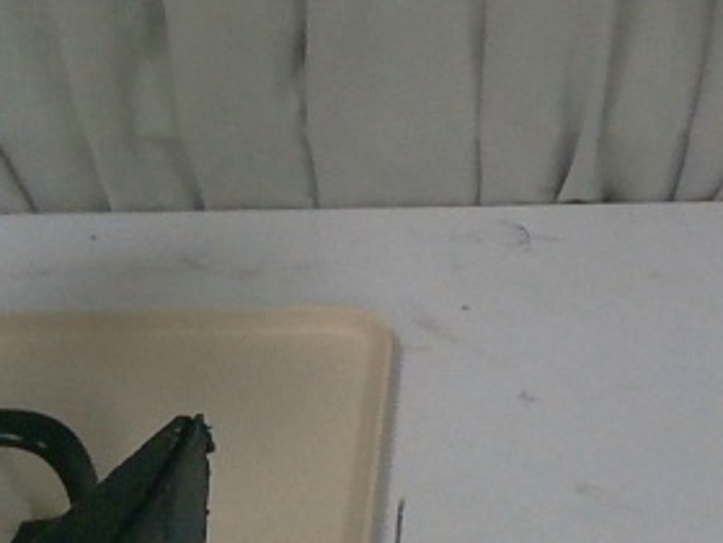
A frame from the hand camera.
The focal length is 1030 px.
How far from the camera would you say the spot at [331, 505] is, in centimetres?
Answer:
45.8 centimetres.
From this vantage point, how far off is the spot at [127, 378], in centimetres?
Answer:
Somewhere near 54.3 centimetres.
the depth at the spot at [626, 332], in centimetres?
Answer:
It's about 54.0 centimetres away.
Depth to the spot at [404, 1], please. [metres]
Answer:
Its depth is about 0.550 metres.
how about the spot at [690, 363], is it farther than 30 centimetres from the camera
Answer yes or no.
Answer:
yes
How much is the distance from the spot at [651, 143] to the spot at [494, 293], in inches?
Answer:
Approximately 5.4 inches.
